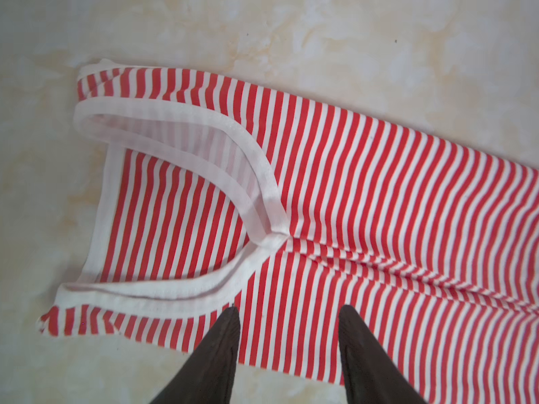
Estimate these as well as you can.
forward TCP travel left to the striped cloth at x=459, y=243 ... 82 mm
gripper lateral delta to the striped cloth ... right 139 mm
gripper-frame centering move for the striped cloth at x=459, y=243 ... right 139 mm and down 23 mm
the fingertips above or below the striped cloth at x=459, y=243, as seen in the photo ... below
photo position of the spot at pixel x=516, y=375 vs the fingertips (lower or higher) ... lower
